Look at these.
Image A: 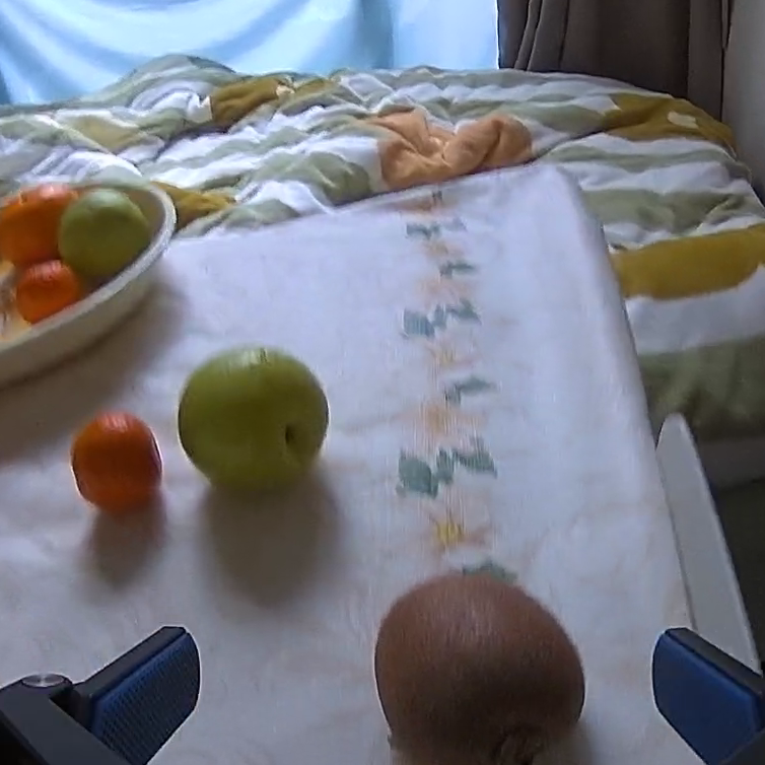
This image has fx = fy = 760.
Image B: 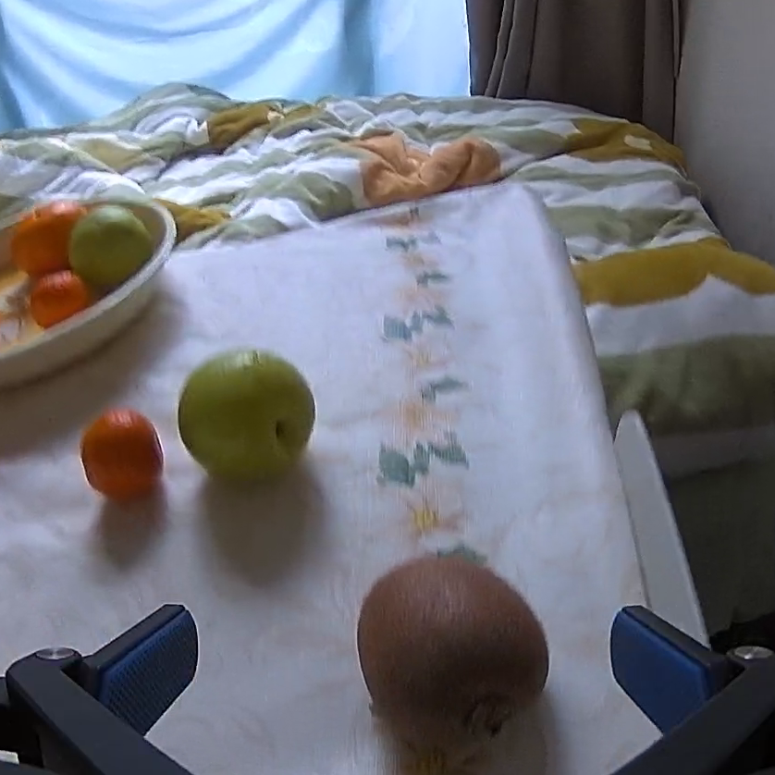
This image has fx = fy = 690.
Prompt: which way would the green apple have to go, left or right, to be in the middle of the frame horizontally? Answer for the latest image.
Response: right

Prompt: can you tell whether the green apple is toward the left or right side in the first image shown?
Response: left

